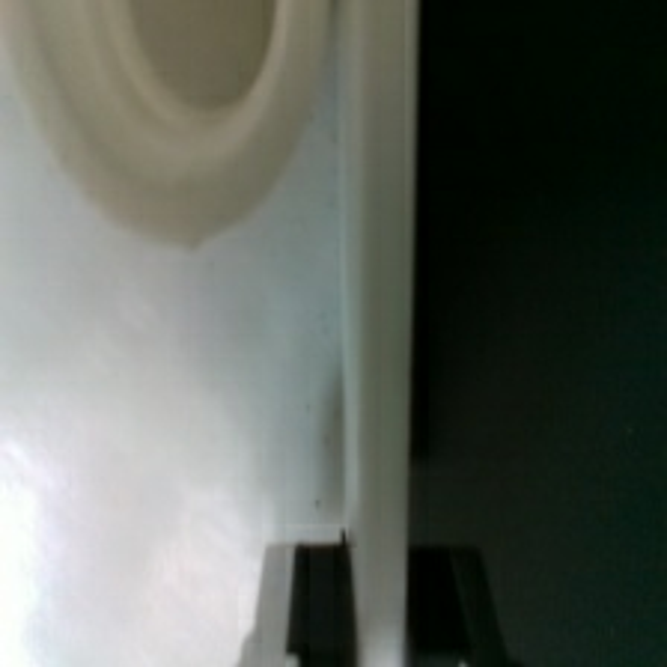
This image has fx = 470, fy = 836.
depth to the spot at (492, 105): 4.3 in
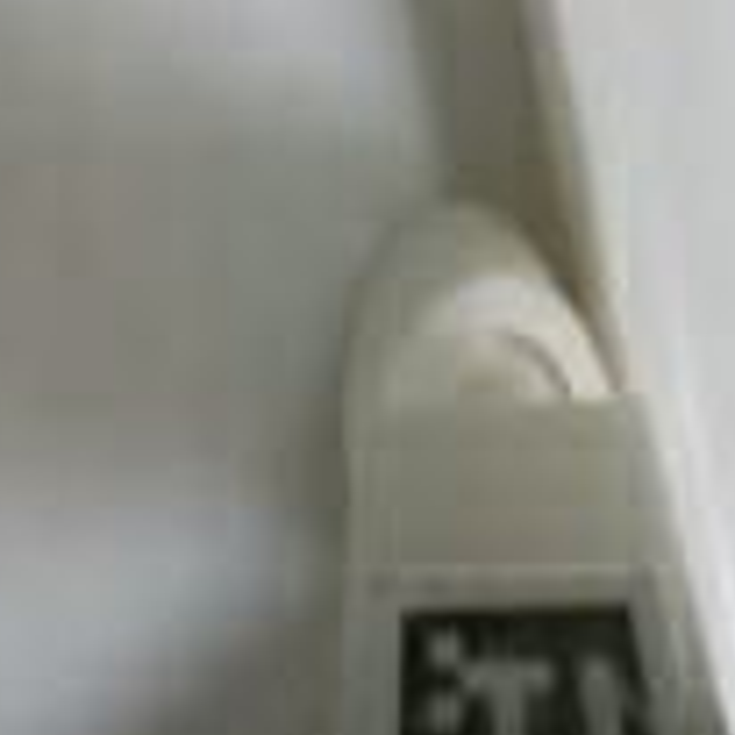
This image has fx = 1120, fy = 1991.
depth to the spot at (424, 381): 5.5 in
